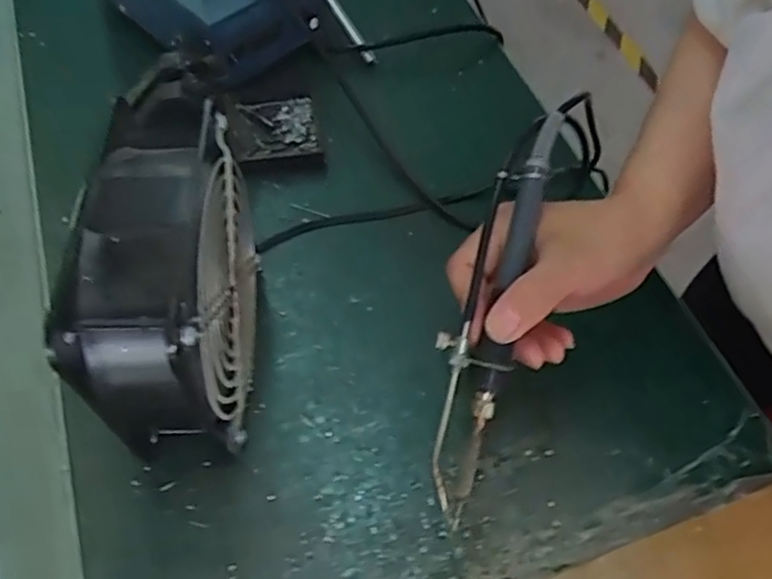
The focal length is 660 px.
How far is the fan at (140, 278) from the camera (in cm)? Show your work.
Edge pixels: (147, 71), (145, 457)
Real size across the line of sight ≈ 20.1 cm
Apparent size = √((147 − 145)² + (457 − 71)²) = 386 px
Depth = focal length × real size ÷ apparent size = 660 × 20.1 ÷ 386 = 34.4 cm
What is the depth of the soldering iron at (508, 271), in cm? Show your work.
Edge pixels: (538, 120), (449, 529)
Real size across the line of sight ≈ 21.1 cm
Apparent size = √((538 − 449)² + (529 − 120)²) = 419 px
Depth = focal length × real size ÷ apparent size = 660 × 21.1 ÷ 419 = 33.2 cm
